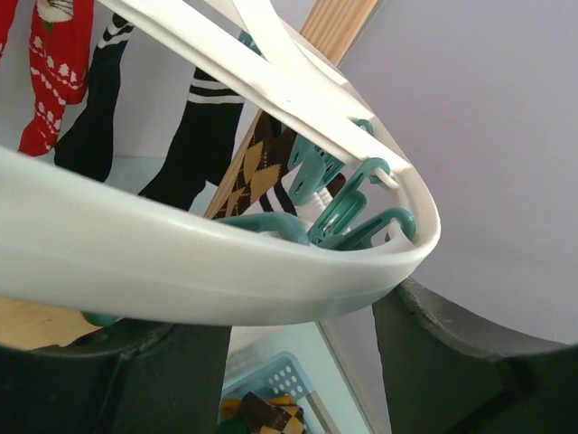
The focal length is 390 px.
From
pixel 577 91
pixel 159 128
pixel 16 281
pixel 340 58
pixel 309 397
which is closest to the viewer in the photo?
pixel 16 281

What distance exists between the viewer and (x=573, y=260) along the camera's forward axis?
44.6cm

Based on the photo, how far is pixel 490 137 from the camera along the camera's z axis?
51.2 cm

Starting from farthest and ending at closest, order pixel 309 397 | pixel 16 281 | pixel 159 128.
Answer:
1. pixel 159 128
2. pixel 309 397
3. pixel 16 281

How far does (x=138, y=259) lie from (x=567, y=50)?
55.3 cm

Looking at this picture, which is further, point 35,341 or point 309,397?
point 309,397

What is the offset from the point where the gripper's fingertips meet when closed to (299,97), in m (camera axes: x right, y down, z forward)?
(-0.001, -0.066, 0.004)

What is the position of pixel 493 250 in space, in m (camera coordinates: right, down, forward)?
(0.280, 0.046, 0.516)

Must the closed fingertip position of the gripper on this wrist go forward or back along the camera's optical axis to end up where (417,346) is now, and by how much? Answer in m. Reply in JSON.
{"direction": "back", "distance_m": 0.066}

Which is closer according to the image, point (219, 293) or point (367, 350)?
point (219, 293)

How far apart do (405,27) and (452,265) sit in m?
0.374

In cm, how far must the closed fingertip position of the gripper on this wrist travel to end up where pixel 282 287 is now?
6.5

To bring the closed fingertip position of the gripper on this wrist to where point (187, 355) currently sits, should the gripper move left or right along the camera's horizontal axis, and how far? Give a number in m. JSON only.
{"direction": "left", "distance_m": 0.028}

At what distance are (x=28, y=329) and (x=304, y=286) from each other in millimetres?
505

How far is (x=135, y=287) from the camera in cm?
7.1

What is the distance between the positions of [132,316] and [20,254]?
0.071 ft

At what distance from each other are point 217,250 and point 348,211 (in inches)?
3.31

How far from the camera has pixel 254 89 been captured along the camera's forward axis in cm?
14.9

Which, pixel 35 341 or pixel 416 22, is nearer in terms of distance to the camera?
pixel 35 341

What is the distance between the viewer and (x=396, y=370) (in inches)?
4.00

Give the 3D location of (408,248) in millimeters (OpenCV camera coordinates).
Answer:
(37, 10, 117)

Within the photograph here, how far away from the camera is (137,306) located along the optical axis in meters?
0.074

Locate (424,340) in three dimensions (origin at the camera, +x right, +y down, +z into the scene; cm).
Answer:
(2.8, 2.6, 7.9)

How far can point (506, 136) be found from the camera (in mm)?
497

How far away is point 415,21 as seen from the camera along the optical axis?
0.582m

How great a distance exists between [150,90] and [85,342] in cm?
60.4

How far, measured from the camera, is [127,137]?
0.671 metres
